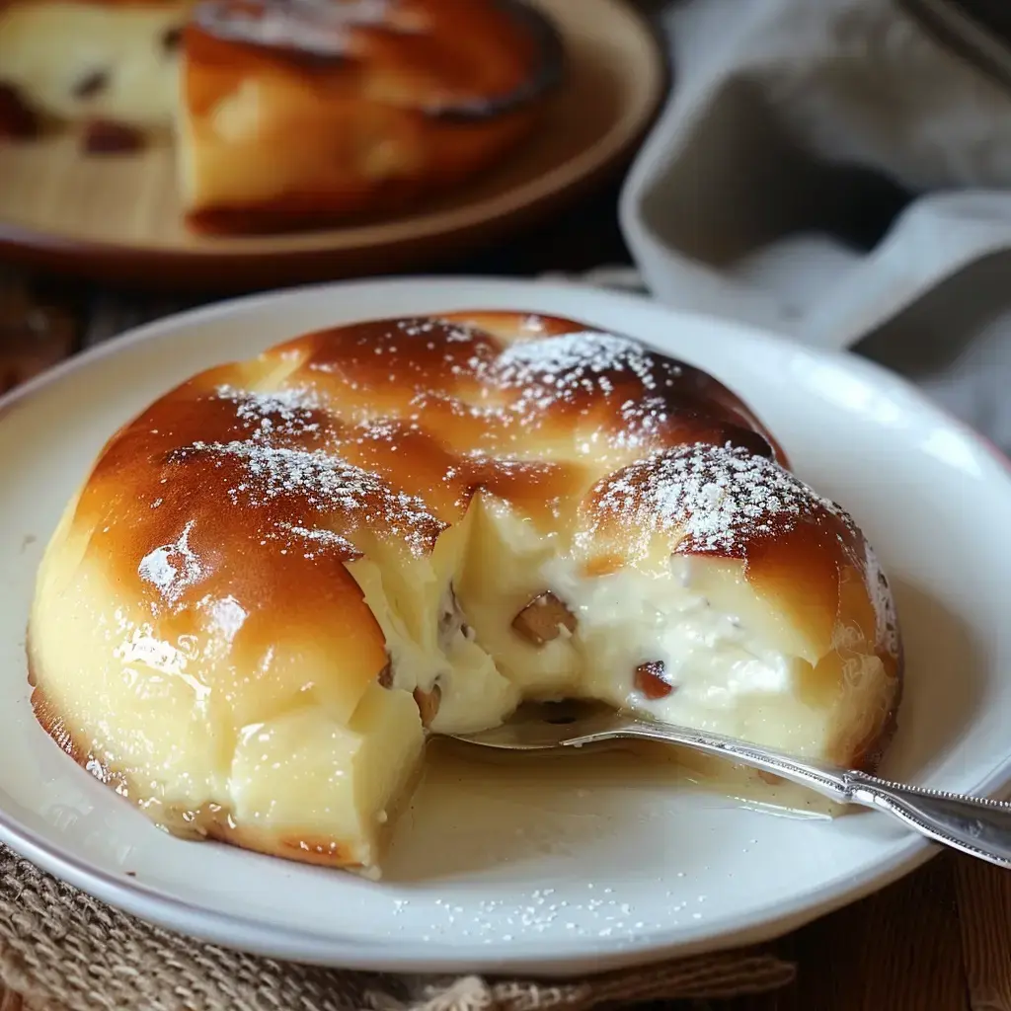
### depth from camera for the caramelized crust at <387, 489>
Measure in m. Roughly is fine. Number only.
0.33

